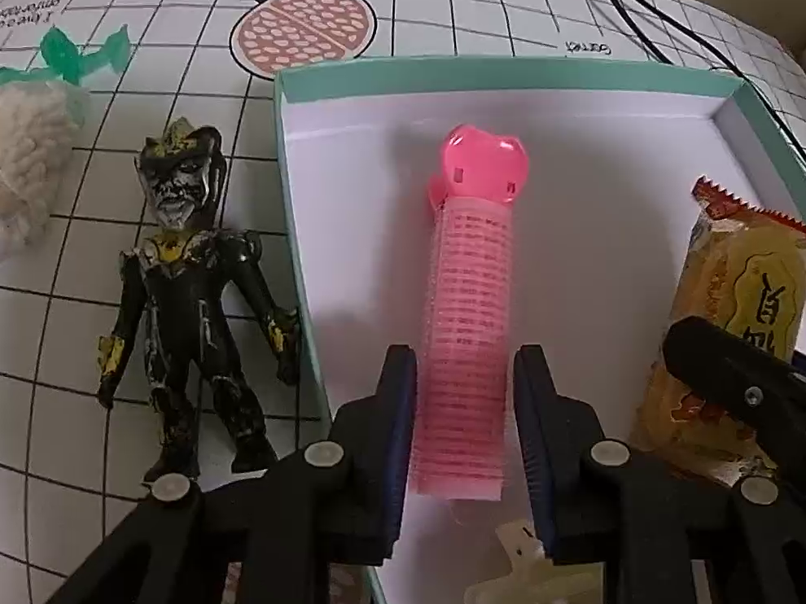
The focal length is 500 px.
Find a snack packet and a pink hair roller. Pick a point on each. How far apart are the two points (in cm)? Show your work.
Snack packet: pixel (748, 293), depth: about 13.3 cm
Pink hair roller: pixel (467, 326), depth: about 12.8 cm
Gap across the image: about 8.6 cm
Depth gap = 13.3 - 12.8 = 0.5 cm
Total distance = sqrt(gap across the image^2 + depth gap^2) = sqrt(8.6^2 + 0.5^2) = 8.6 cm
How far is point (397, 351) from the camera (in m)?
0.11
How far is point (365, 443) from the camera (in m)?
0.08
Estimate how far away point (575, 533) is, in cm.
6.6
